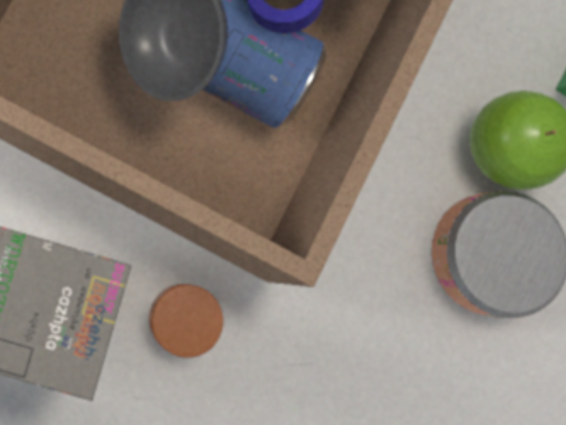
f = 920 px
**Question:** Compute the norm of the vector from pixel (417, 38) to the box at (43, 313). Round it.
**Answer:** Just about 0.27 m.

**Question:** What's the length of the vector from pixel (364, 417) to the bowl at (172, 31)? Round it.
**Answer:** roughly 0.29 m

**Question:** Judge whether the box at (43, 313) lies more than 0.8 m away from the camera.
**Answer:** no

**Question:** Is the bowl at (172, 31) in front of pixel (546, 283), as seen from the camera?
**Answer:** yes

**Question:** I'd like the distance from the camera to the can at (500, 254). Round it.
**Answer:** The depth is 0.65 m.

**Question:** Range to pixel (345, 14)? Round it.
**Answer:** 0.67 m, roughly.

**Question:** Along the viewing direction, how far away is pixel (379, 39)? Round it.
**Answer:** It's roughly 0.64 m from the lens.

